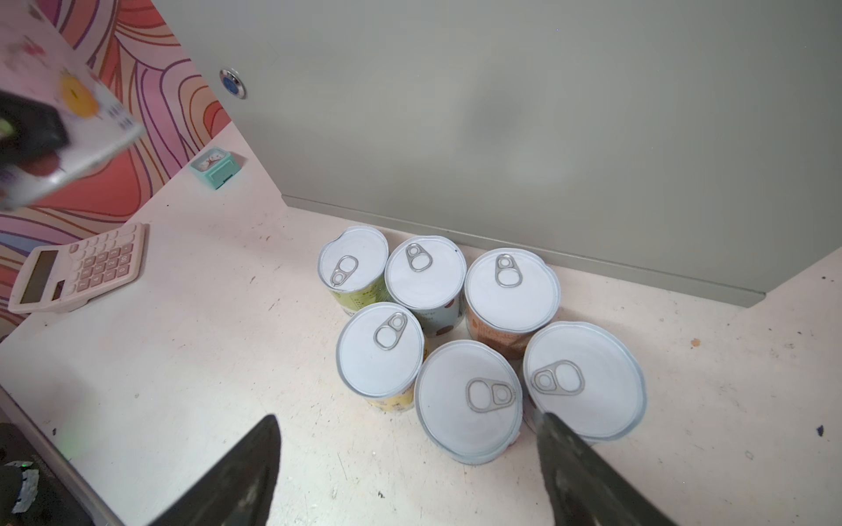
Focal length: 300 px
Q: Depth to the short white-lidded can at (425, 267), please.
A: approximately 26.9 centimeters
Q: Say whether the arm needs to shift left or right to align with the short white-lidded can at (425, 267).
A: right
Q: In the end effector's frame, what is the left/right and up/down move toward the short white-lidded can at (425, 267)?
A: 2.3 centimeters to the right and 3.8 centimeters down
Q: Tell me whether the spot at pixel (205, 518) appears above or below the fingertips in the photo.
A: below
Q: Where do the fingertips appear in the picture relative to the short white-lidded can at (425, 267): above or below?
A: below
